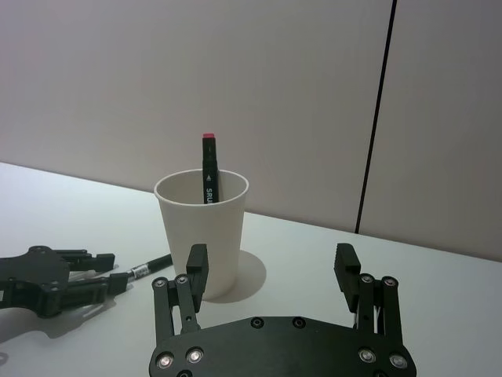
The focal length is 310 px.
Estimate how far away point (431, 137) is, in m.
0.35
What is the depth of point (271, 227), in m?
0.44
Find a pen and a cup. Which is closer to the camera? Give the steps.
Pen: at (162, 262), depth ~ 35.5 cm
Cup: at (192, 221), depth ~ 26.0 cm
Depths: 26.0 < 35.5
Closer to the camera: cup
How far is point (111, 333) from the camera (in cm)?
27.0
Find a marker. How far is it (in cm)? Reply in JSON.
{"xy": [209, 164], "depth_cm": 31.4}
